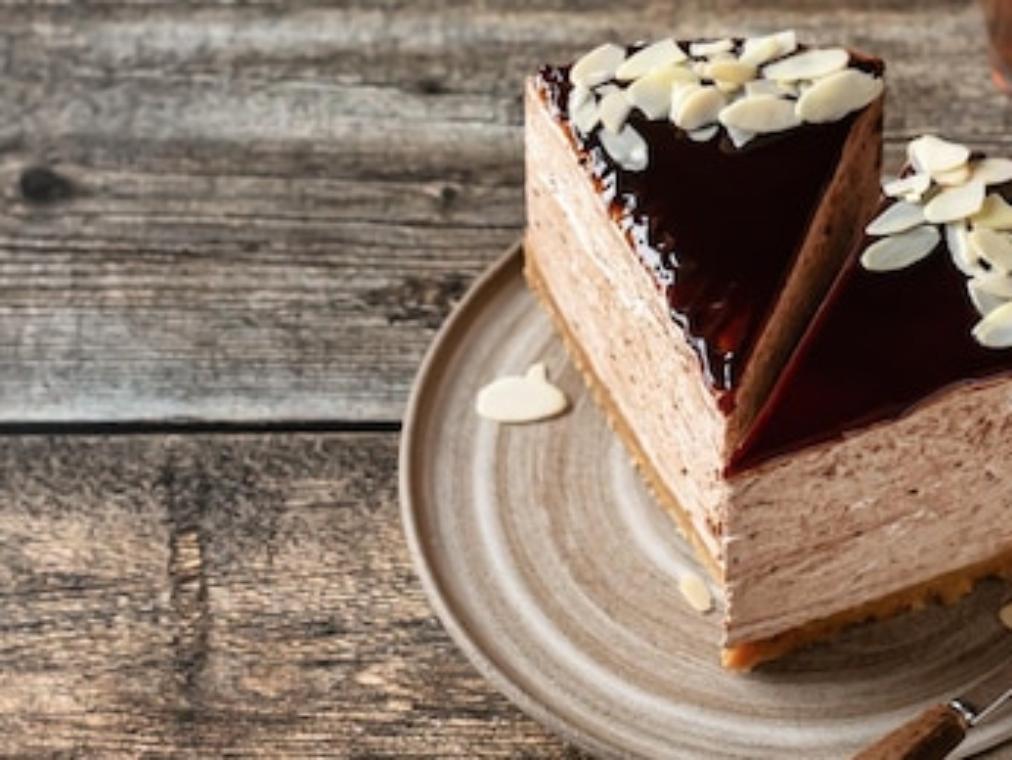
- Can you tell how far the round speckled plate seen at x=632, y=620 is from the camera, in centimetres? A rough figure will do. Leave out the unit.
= 87
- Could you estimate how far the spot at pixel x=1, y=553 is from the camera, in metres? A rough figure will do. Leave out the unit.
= 0.90
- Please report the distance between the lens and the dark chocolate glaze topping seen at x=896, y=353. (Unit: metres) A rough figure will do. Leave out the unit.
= 0.84
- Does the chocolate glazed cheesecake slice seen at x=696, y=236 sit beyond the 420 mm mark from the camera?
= yes
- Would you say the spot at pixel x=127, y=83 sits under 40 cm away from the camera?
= no
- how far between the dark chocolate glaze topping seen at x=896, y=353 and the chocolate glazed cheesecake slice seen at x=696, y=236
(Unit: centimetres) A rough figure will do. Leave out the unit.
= 5
